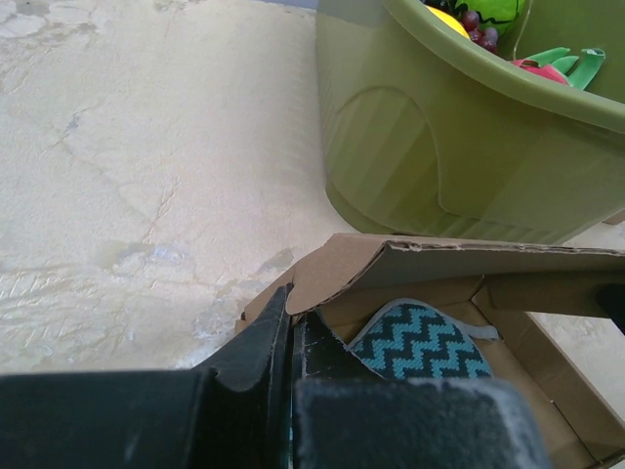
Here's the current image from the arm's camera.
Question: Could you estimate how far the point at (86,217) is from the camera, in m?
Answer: 0.249 m

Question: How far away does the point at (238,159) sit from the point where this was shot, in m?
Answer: 0.318 m

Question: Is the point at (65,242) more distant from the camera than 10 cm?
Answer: Yes

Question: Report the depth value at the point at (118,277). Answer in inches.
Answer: 9.2 in

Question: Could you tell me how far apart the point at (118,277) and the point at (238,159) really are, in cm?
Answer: 13.5 cm

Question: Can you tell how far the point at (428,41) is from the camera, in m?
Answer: 0.177 m

